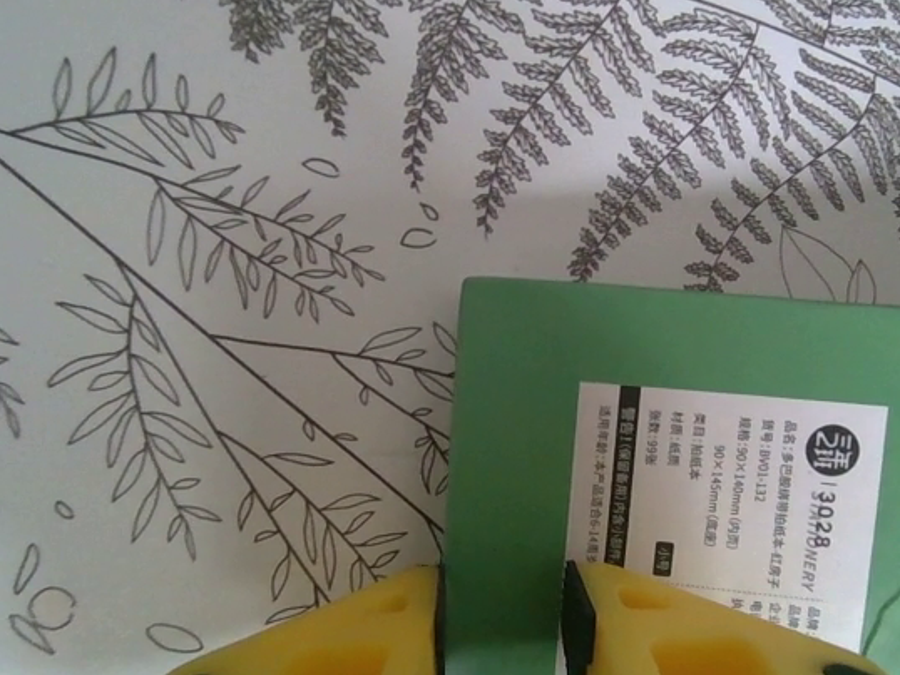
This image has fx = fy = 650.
(1) In the end effector's frame, what displacement reaches the green book (inches)?
Solution: 1.8 in to the right, 0.5 in up and 0.6 in forward
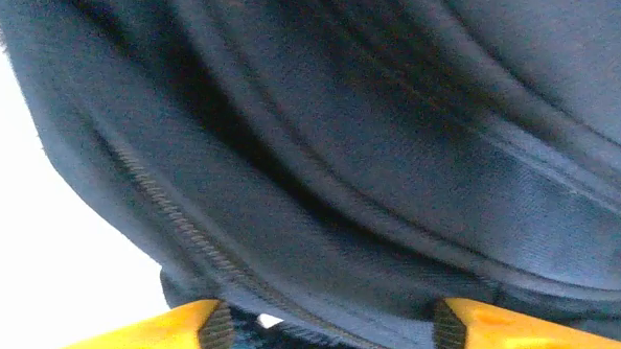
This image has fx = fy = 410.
(2) In the end effector's frame, what displacement reaches the bag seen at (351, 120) (inches)?
Solution: 0.1 in to the right, 1.7 in up and 0.6 in forward
